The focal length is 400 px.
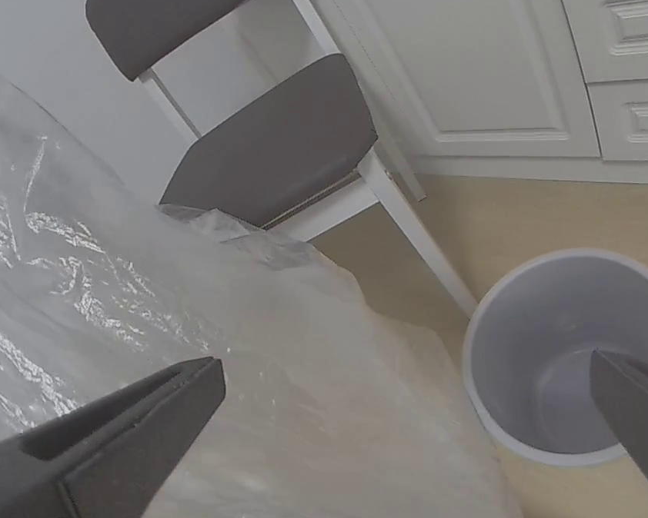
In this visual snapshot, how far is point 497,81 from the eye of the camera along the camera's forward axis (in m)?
0.591

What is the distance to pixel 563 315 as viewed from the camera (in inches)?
18.67

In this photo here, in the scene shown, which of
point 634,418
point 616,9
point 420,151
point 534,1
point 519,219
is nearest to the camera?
point 634,418

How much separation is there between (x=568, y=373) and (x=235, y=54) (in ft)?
3.842

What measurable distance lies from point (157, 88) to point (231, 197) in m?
0.399

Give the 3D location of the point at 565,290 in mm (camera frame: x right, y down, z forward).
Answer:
(288, 50, 437)

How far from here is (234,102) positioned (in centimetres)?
118.9

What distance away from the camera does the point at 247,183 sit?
19.45 inches

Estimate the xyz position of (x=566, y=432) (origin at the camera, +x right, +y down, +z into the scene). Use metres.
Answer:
(0.327, 0.264, 0.498)

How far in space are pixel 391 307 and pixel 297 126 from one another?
445 mm

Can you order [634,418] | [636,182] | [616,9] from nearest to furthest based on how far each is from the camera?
1. [634,418]
2. [616,9]
3. [636,182]

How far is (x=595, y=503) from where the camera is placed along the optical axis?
16.84 inches

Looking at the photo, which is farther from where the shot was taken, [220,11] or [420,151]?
[420,151]

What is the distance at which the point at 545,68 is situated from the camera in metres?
0.512

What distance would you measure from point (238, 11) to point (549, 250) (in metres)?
0.849

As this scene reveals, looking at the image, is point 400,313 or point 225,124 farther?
point 400,313

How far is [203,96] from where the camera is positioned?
1.115 metres

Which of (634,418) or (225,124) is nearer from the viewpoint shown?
(634,418)

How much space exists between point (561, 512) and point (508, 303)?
31.1 cm

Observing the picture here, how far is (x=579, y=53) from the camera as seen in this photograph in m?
0.446

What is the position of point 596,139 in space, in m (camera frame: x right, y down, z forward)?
(0.469, -0.191, 0.568)

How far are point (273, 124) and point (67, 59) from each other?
661mm

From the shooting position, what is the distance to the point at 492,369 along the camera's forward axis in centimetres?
45.2
